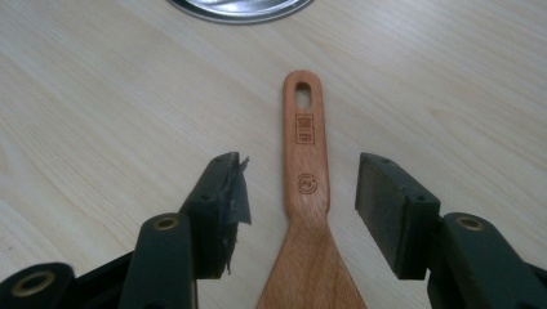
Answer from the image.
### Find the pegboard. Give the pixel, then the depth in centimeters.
I don't see any pegboard in this image.

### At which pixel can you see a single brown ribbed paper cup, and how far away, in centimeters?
I can't answer that: there isn't a single brown ribbed paper cup in the photo.

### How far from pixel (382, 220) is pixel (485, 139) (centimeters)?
~14.8 centimeters

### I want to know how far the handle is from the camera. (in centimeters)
~15.9 centimeters

